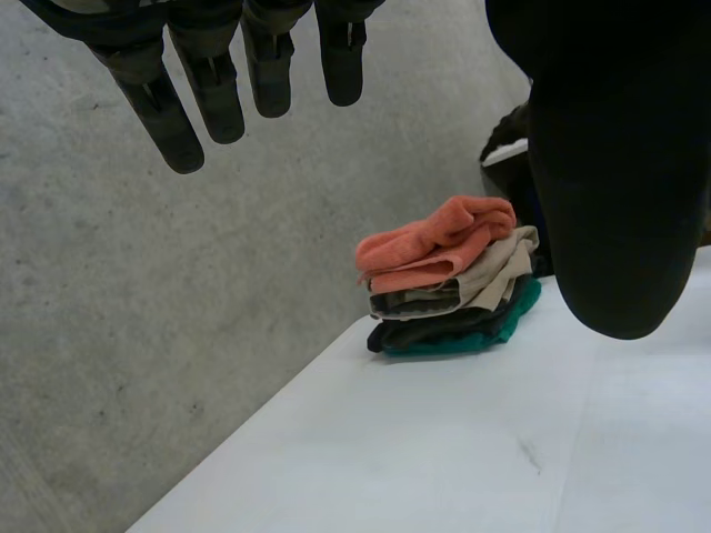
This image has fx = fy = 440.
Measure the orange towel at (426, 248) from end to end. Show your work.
Real span ≈ 24.6 cm
Endpoints: (361, 280), (511, 208)
Apparent span = √((511 - 361)² + (280 - 208)²) = 166 px
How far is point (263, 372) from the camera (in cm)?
80.0
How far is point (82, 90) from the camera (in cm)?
66.2
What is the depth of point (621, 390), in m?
0.414
